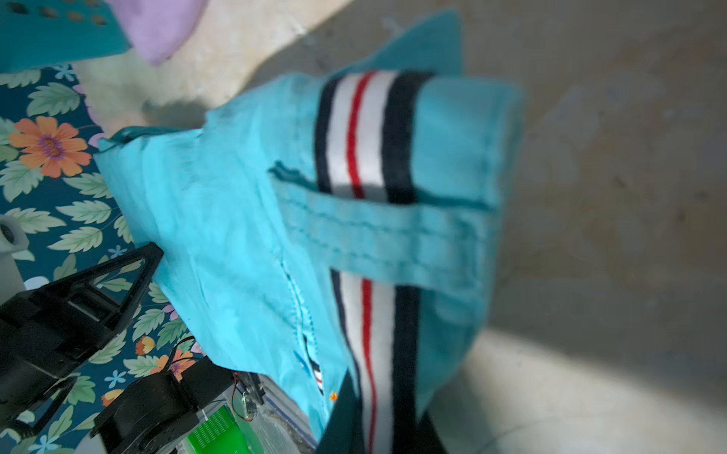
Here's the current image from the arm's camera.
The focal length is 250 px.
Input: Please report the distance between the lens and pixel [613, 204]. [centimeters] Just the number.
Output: 6.5
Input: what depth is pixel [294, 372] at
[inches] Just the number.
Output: 6.8
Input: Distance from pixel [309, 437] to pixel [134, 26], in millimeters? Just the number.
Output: 397
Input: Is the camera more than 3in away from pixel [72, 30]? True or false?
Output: true
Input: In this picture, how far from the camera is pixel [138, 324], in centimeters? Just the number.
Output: 58.1
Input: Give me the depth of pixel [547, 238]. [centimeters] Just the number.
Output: 7.7
